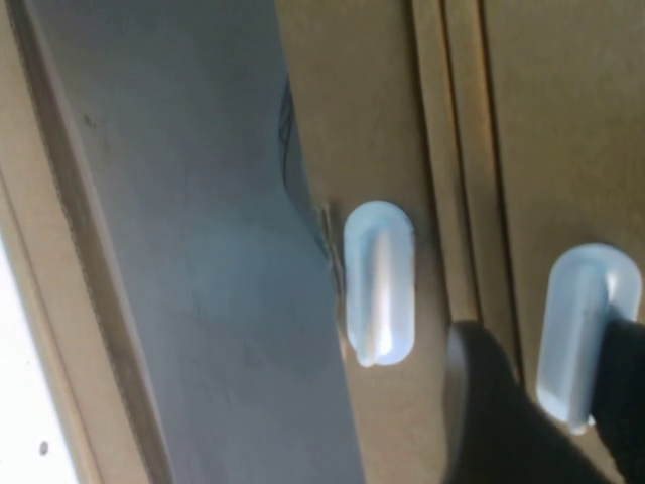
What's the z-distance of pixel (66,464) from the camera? Approx. 20.0 cm
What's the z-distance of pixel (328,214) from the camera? Approx. 10.8 cm
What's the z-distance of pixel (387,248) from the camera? Approx. 10.3 cm
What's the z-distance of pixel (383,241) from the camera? Approx. 10.2 cm
